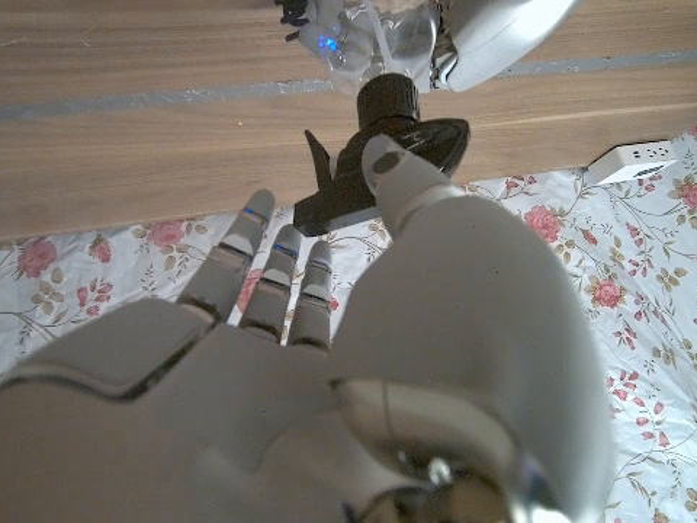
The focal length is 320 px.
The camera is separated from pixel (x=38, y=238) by 21.2 in.
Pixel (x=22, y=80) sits 11.7 in from the camera.
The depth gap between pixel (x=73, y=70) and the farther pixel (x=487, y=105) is 6.9 in.
